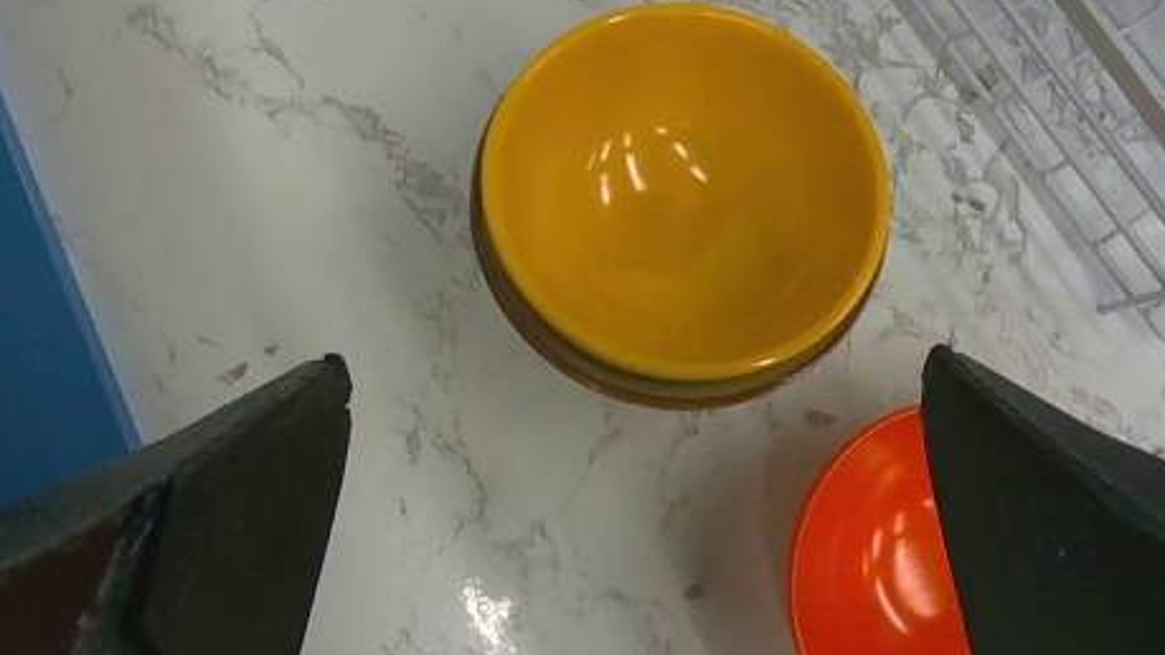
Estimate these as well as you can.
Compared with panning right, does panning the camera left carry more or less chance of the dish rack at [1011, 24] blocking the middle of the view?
less
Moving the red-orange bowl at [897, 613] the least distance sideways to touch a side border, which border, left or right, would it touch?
right
